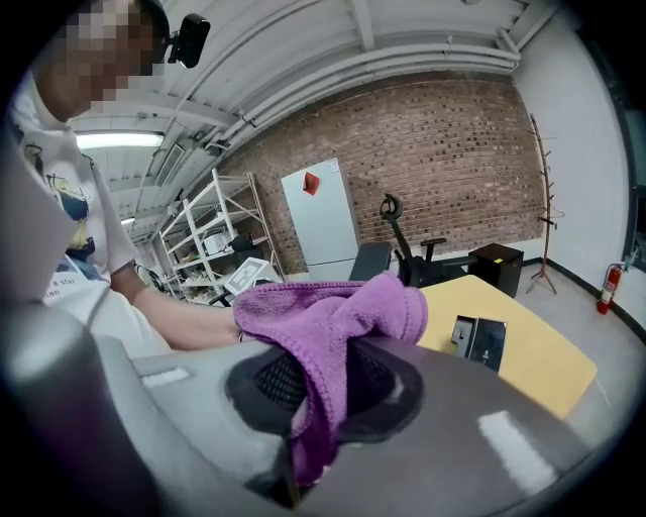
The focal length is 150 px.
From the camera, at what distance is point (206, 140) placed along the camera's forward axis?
1.461 meters

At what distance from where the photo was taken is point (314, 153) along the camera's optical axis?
5.045ft

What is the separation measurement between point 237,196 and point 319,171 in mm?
1615

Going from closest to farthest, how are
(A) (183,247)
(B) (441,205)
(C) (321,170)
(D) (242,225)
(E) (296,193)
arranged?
1. (C) (321,170)
2. (E) (296,193)
3. (B) (441,205)
4. (D) (242,225)
5. (A) (183,247)

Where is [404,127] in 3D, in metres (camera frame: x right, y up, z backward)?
(0.784, 1.284, -1.160)

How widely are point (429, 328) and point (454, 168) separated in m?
1.663

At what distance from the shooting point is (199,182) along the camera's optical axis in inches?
86.33

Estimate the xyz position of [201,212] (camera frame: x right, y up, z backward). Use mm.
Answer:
(-2271, 818, -2325)

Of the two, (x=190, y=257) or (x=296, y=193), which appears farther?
(x=190, y=257)

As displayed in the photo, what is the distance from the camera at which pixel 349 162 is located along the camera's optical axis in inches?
57.61

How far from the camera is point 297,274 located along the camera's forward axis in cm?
217.2

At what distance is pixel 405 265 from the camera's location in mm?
1046

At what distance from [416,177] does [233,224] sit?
8.352ft

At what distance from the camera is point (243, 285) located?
191 millimetres

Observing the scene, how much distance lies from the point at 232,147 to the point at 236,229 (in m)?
1.202

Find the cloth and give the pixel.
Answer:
(332,313)

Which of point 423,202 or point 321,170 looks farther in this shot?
point 423,202

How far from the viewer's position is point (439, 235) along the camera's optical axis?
55.89 inches
